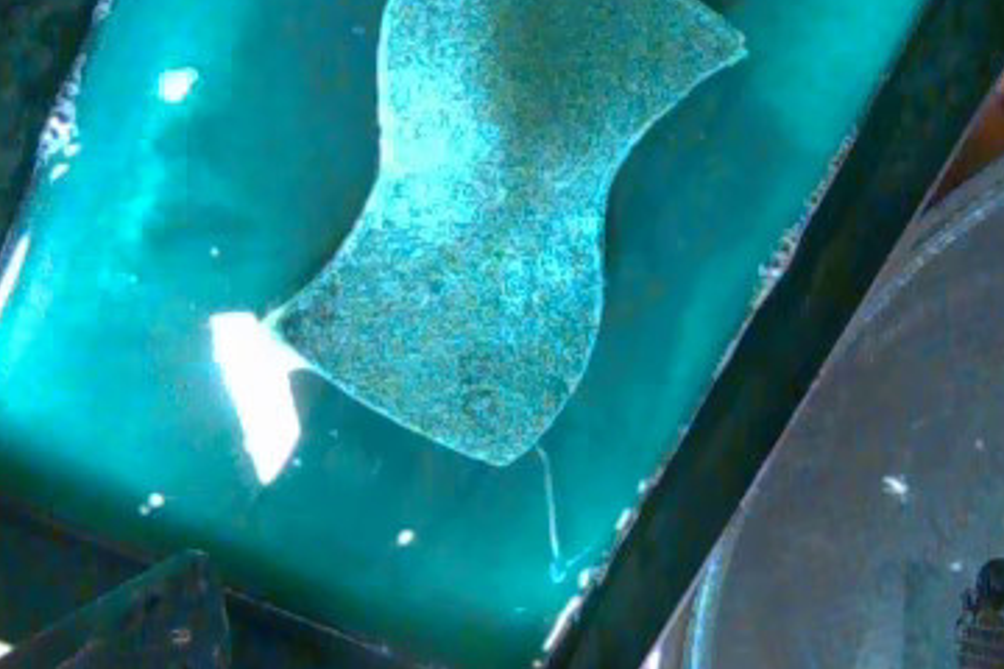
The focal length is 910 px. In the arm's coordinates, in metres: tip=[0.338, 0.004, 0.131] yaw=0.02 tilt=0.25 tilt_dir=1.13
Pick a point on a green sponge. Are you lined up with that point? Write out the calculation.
Green sponge: at (492, 174)
Going straight down, the gripper lands at: (532, 293)
Error right in the picture: about -0.010 m
Error up in the picture: about 0.029 m
Picture right, in the arm's axes = (cos(yaw), sin(yaw)) = (cos(0.02), sin(0.02)) = (1.000, 0.020)
Picture up, in the arm's axes = (-sin(yaw), cos(yaw)) = (-0.020, 1.000)
Move = error right * picture right + error up * picture up = -0.010 * (1.000, 0.020) + 0.029 * (-0.020, 1.000) = (-0.011, 0.029) m
Goal = tip + move = (0.338, 0.004) + (-0.011, 0.029) = (0.327, 0.033) m
Length of the move = sqrt((-0.011)^2 + 0.029^2) = 0.031 m
Lined up (within 0.02 m)? 0.031 >= 0.02, so no
